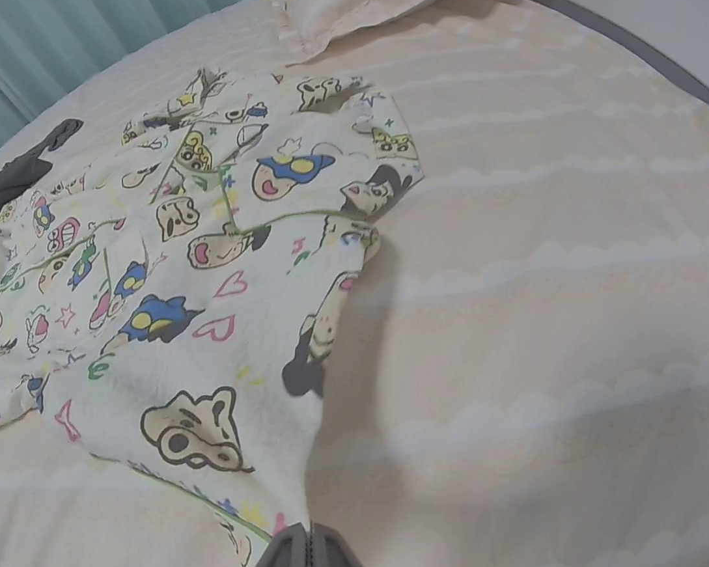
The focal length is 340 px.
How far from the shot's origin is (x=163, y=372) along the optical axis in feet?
0.417

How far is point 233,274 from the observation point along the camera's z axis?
0.605 feet

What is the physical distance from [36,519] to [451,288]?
310 millimetres

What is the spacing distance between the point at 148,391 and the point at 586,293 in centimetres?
22.3

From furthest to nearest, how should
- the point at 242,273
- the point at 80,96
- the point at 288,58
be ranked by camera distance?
the point at 80,96 > the point at 288,58 > the point at 242,273

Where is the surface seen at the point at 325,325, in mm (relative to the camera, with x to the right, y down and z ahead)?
(-11, 17, 135)

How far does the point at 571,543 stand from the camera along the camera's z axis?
105mm

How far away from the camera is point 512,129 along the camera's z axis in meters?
0.260

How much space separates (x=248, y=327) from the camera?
144 millimetres

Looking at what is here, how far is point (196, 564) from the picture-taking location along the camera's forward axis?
11.3 cm

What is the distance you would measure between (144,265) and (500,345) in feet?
0.797

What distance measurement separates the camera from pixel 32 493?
13.7cm

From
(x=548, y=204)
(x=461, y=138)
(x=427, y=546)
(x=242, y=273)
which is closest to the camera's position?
(x=427, y=546)

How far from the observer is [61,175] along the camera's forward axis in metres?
0.419

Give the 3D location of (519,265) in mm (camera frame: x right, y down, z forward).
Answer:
(92, -12, 184)

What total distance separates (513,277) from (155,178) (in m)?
0.305

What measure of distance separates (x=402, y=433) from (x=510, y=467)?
2.00 inches

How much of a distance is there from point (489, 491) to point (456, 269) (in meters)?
0.114

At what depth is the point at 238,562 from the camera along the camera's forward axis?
0.373 feet

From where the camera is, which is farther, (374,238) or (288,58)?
(288,58)

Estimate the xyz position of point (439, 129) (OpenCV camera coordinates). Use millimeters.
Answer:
(70, -126, 271)

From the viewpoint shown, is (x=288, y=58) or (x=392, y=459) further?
(x=288, y=58)

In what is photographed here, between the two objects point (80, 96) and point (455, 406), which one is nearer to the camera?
point (455, 406)
